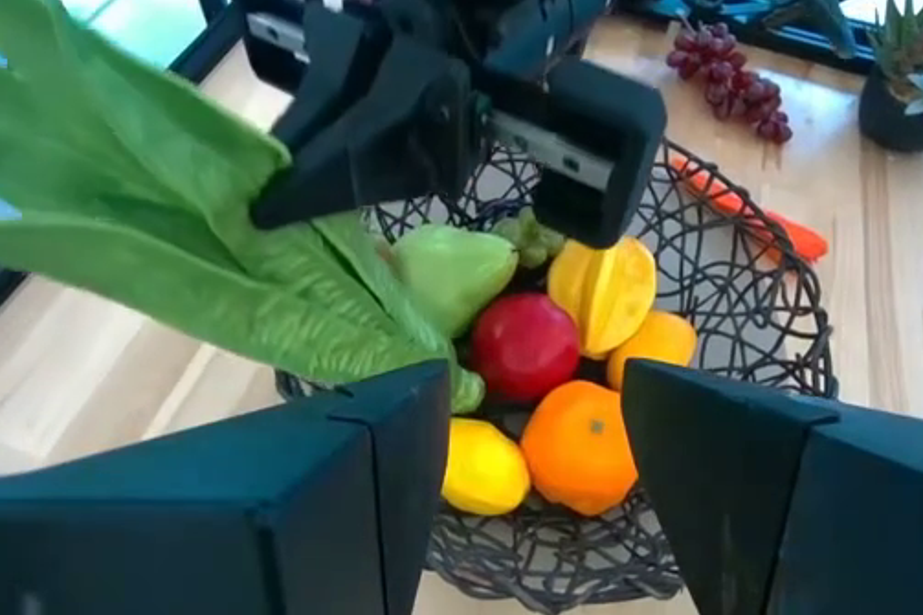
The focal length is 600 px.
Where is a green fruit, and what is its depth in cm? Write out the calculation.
Pixel: (459, 261)
Edges: (418, 228), (490, 301)
Size in pixels = √((490 - 418)² + (301 - 228)²) = 103 px
Real size ≈ 6.6 cm
Distance = focal length · real size / size in pixels = 600 · 6.6 / 103 = 38.4 cm
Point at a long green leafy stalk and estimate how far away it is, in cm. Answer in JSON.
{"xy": [129, 167], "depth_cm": 17.5}
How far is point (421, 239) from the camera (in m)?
0.383
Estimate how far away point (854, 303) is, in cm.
48.6
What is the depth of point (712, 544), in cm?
8.1
